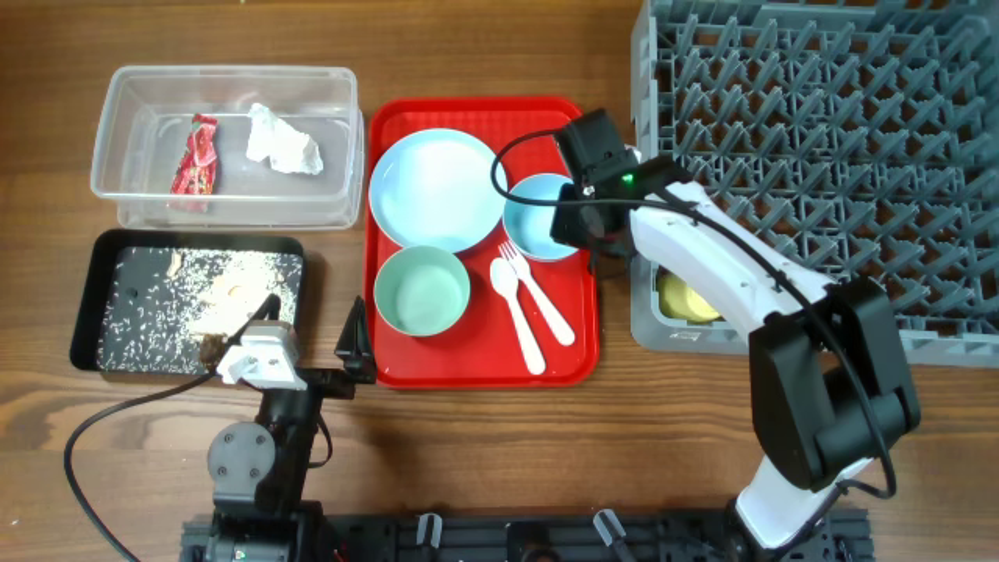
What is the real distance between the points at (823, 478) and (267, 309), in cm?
54.2
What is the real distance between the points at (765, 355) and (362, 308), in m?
0.42
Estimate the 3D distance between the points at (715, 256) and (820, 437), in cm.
14.6
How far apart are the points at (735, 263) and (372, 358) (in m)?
0.38
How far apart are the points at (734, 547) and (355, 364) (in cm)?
41.4
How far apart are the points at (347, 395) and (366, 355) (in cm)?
4.7
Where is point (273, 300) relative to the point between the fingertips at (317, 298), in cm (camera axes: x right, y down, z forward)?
-4.8, 0.2, 0.6
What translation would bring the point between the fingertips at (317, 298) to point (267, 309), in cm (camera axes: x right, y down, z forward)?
-5.1, 1.1, -0.6
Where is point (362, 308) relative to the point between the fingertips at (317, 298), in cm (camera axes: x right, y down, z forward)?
5.0, 0.9, -1.3
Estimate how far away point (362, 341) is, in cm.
73.6
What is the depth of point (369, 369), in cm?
71.2
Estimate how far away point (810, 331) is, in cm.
48.8
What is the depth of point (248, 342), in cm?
71.8
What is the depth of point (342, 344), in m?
0.69
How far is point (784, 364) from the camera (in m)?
0.45
